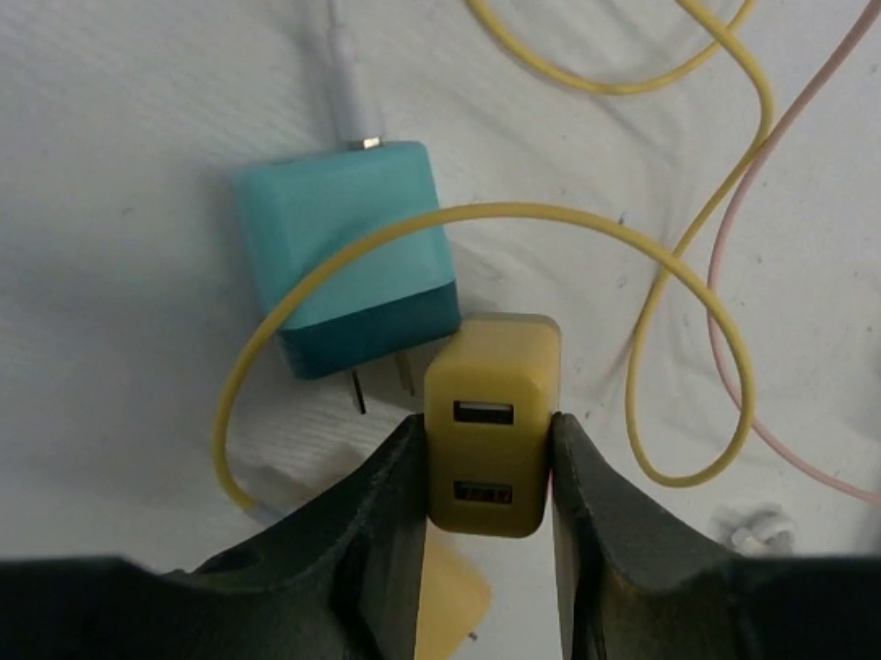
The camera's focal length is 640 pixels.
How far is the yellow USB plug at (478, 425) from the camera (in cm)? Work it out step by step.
Real size ≈ 2.5 cm
Opposite edges: (425, 425), (550, 425)
Size in pixels = 550 - 425 = 125 px
Depth = focal length · real size / size in pixels = 640 · 2.5 / 125 = 12.8 cm
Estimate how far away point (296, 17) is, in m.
0.14
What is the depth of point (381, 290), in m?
0.13
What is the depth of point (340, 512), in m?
0.09
